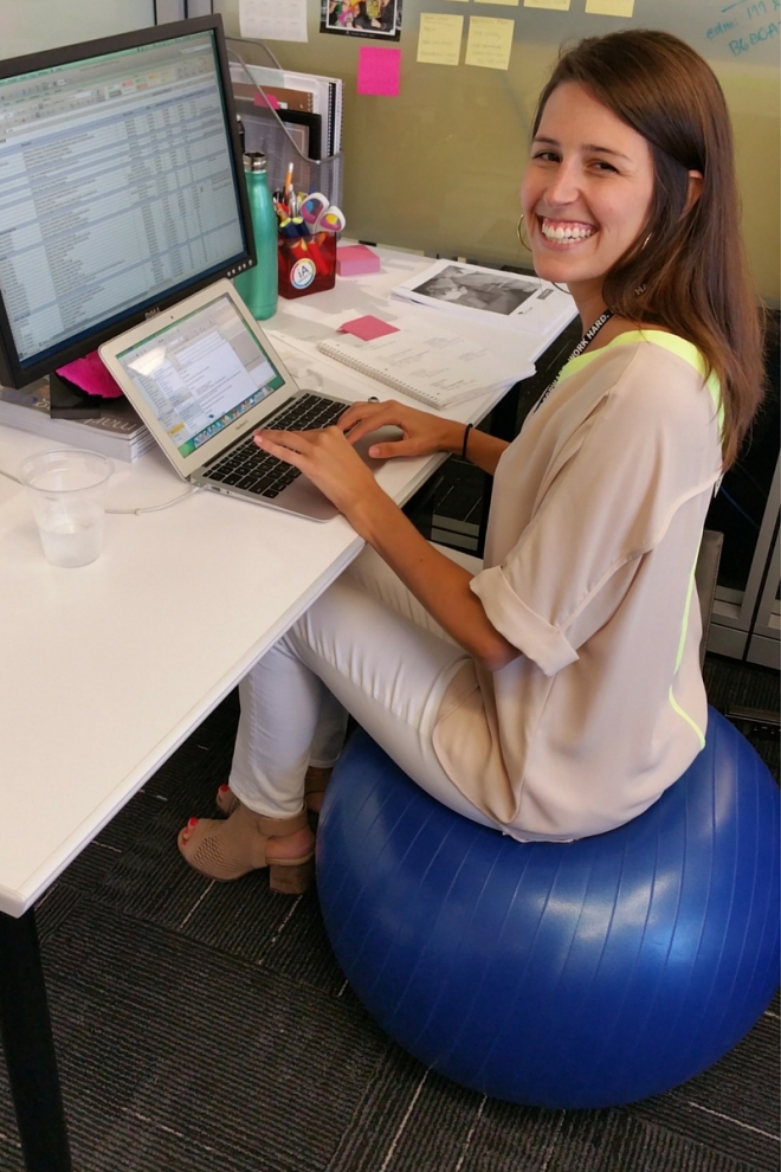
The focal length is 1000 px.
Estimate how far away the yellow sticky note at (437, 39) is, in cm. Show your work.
Endpoints: (442, 14), (437, 64)
True size ≈ 10.2 cm
Size in pixels = sqrt((442 - 437)^2 + (64 - 14)^2) = 50 px
Depth = focal length * true size / size in pixels = 1000 * 10.2 / 50 = 204.0 cm
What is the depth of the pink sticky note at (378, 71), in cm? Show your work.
Endpoints: (378, 47), (378, 96)
True size ≈ 10.1 cm
Size in pixels = 96 - 47 = 49 px
Depth = focal length * true size / size in pixels = 1000 * 10.1 / 49 = 206.1 cm
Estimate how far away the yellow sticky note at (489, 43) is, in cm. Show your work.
Endpoints: (492, 17), (486, 68)
True size ≈ 10.2 cm
Size in pixels = sqrt((492 - 486)^2 + (68 - 17)^2) = 51 px
Depth = focal length * true size / size in pixels = 1000 * 10.2 / 51 = 200.0 cm
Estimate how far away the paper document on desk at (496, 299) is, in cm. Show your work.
Endpoints: (413, 275), (573, 318)
True size ≈ 31.0 cm
Size in pixels = sqrt((573 - 413)^2 + (318 - 275)^2) = 166 px
Depth = focal length * true size / size in pixels = 1000 * 31.0 / 166 = 186.7 cm
